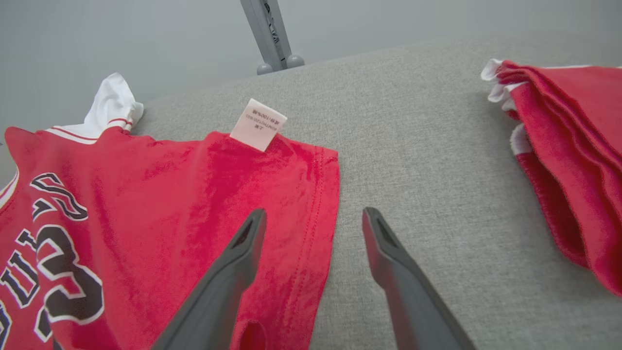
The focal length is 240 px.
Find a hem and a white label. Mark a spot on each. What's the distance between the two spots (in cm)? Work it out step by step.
Hem: pixel (320, 204), depth: about 15.1 cm
White label: pixel (258, 124), depth: about 15.5 cm
Gap in the image plane: about 6.5 cm
Depth gap = 15.5 - 15.1 = 0.4 cm
Straight-line distance = sqrt(gap in the image plane^2 + depth gap^2) = sqrt(6.5^2 + 0.4^2) = 6.5 cm
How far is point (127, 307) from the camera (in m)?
0.134
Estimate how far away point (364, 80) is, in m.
0.240
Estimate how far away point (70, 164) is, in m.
0.223
